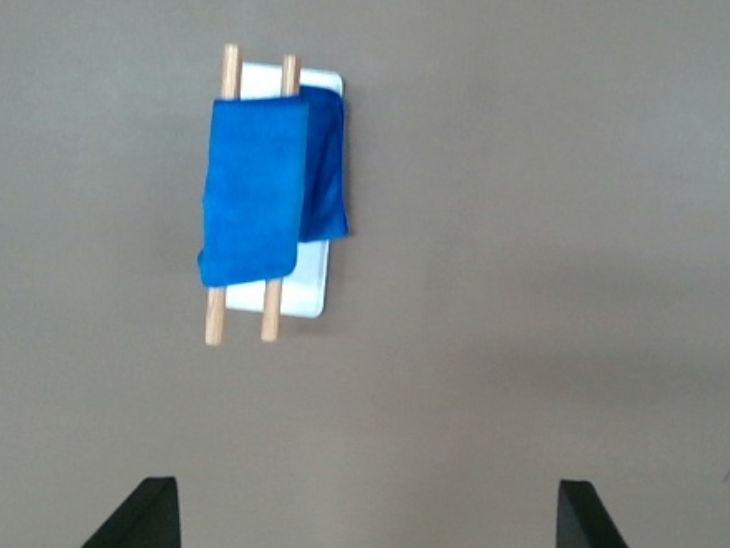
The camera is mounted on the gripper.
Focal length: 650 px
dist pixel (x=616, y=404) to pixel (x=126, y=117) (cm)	58.2
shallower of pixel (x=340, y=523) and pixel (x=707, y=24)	pixel (x=707, y=24)
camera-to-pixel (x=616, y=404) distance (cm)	65.7
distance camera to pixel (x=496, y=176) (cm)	63.4
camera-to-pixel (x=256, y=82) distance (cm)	63.7
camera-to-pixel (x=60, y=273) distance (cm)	69.1
